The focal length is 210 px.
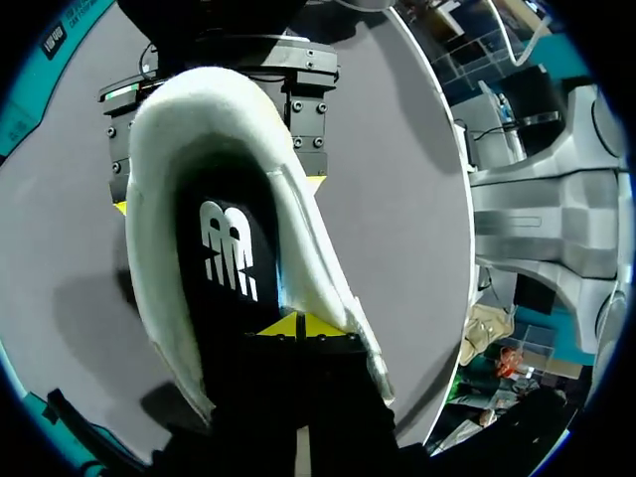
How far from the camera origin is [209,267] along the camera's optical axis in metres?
0.108

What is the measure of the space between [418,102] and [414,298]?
27.7 centimetres

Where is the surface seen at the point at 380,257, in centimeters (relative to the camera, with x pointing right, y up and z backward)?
(6.9, -2.0, -20.2)

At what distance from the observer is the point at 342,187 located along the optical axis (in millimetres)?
184

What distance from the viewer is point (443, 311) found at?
10.18 inches

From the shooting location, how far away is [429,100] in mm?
248

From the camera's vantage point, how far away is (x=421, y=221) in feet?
0.746

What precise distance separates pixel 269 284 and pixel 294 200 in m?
0.057

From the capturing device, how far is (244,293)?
0.111m

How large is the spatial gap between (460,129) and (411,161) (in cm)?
82.9

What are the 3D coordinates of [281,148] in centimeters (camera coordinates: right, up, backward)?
(-1.0, 2.9, -6.4)

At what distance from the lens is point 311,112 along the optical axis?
102 millimetres

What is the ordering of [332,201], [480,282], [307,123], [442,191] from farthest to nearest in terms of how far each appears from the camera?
[480,282], [442,191], [332,201], [307,123]

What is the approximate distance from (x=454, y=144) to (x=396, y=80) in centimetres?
15.0

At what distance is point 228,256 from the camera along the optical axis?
0.107 meters

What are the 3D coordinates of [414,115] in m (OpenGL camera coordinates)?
(0.143, 0.168, -0.228)

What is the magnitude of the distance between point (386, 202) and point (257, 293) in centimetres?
15.6

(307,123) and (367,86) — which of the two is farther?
(367,86)

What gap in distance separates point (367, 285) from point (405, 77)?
1.013 ft

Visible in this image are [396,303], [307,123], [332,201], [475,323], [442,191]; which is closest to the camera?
[307,123]

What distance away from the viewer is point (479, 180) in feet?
1.661

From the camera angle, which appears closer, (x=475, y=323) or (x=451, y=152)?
(x=451, y=152)

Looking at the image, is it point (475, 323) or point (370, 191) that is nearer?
point (370, 191)
